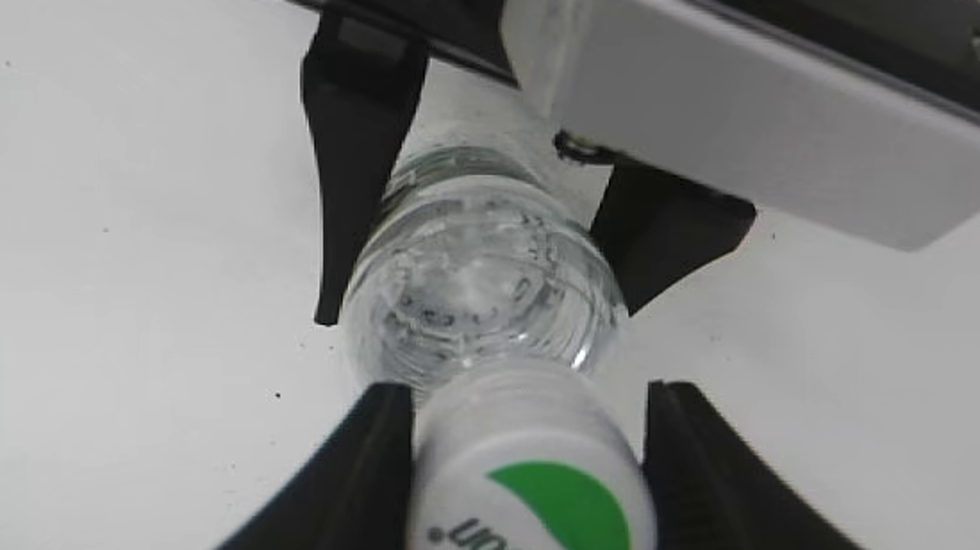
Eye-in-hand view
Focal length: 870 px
Does reaching the bottle @ (x=459, y=295) with the camera take a longer move than reaching the white cap @ (x=531, y=531)?
yes
Would a stick that only spans the distance from the camera to the white cap @ (x=531, y=531) be long enough to touch the bottle @ (x=459, y=295) from the camera?
no
